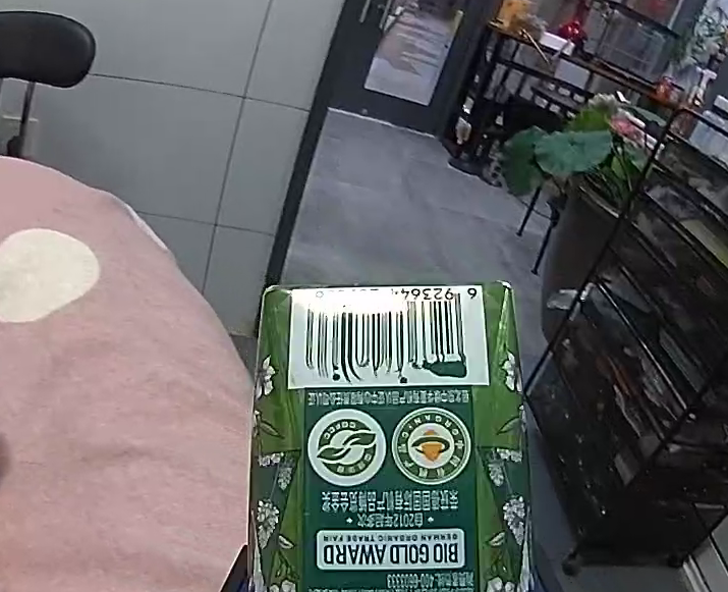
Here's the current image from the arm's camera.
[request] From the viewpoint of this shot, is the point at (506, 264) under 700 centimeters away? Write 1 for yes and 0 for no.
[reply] 1
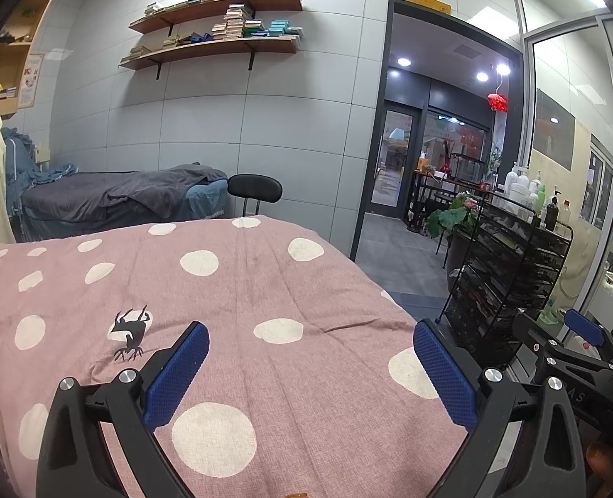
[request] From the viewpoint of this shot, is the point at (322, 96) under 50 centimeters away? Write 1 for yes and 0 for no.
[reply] 0
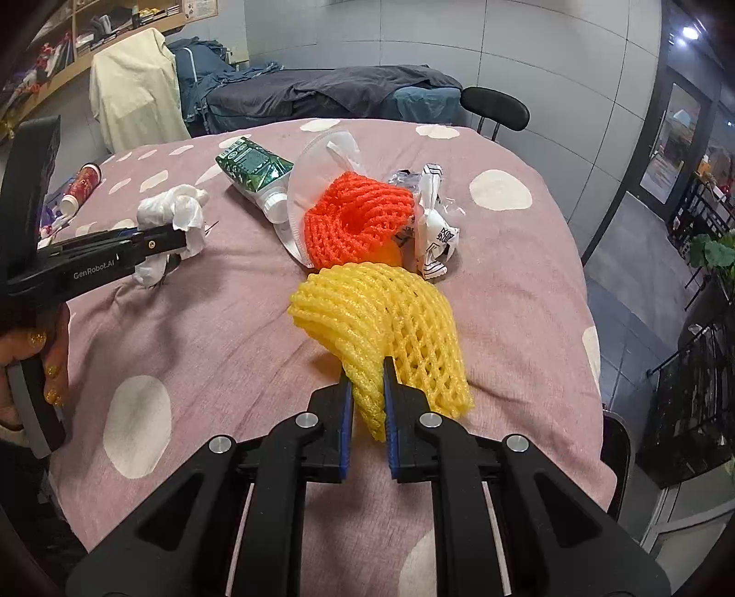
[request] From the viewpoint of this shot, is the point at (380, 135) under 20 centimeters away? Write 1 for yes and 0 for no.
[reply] 0
